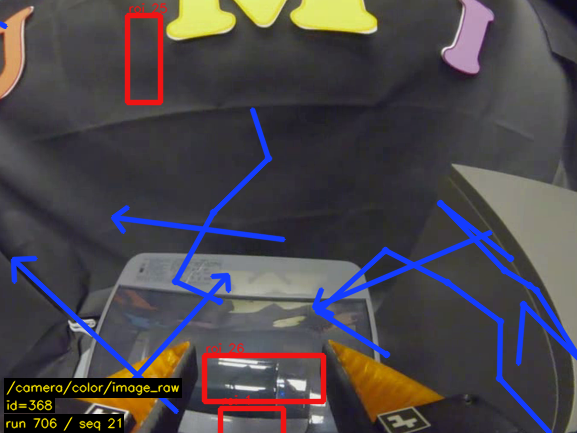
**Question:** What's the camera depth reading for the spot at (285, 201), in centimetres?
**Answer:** 64.0

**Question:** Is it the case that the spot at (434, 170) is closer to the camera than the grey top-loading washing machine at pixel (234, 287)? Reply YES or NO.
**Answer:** NO

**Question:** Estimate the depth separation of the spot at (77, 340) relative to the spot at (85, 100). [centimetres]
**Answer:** 37.9

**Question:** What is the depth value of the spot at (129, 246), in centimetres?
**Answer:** 69.0

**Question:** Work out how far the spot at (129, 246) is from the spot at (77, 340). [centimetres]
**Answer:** 64.1

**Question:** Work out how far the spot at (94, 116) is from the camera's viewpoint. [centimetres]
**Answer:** 42.5

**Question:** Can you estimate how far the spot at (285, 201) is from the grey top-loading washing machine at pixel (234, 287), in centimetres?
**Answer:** 34.8

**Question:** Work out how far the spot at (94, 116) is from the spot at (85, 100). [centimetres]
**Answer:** 5.0

